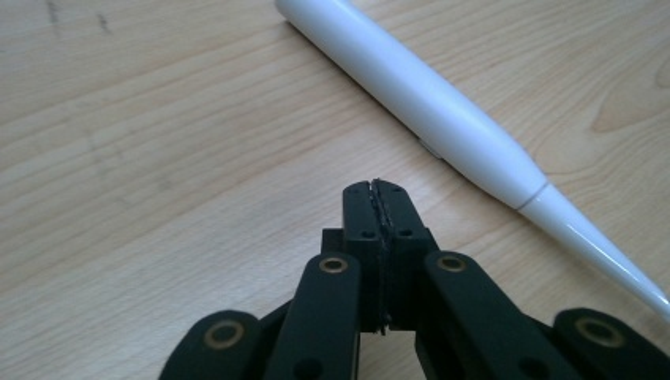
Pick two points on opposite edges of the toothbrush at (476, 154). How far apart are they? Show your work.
Physical span ~ 2.3 cm
Opposite edges: (462, 173), (500, 126)
Span in pixels = sqrt((500 - 462)**2 + (173 - 126)**2) = 60 px
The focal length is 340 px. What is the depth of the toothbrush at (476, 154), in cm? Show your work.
Distance from the camera = focal length * physical span / span in pixels = 340 * 2.3 / 60 = 13.0 cm
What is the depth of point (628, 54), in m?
0.192
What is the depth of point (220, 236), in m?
0.131
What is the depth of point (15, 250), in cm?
12.3
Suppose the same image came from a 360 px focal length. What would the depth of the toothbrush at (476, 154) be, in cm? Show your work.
Distance from the camera = focal length * physical span / span in pixels = 360 * 2.3 / 60 = 13.8 cm
